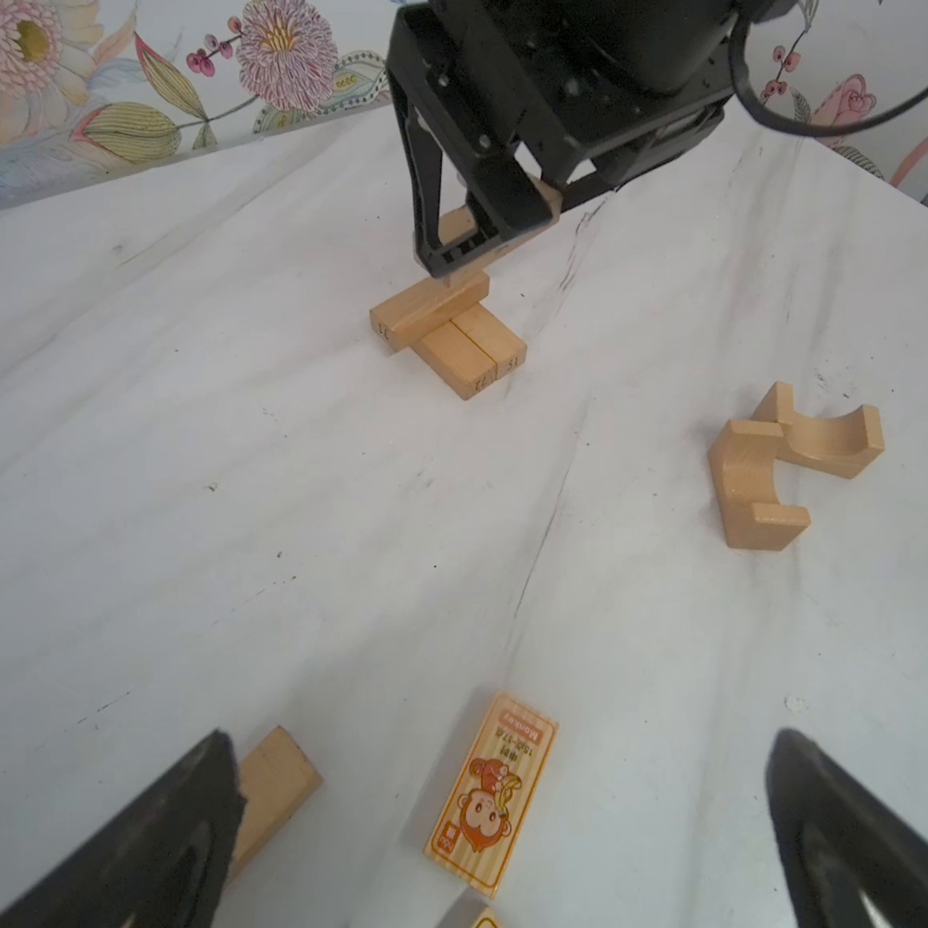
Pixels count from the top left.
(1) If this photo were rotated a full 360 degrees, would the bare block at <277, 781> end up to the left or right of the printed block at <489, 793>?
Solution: left
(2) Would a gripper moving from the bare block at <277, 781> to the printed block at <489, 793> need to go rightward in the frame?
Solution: yes
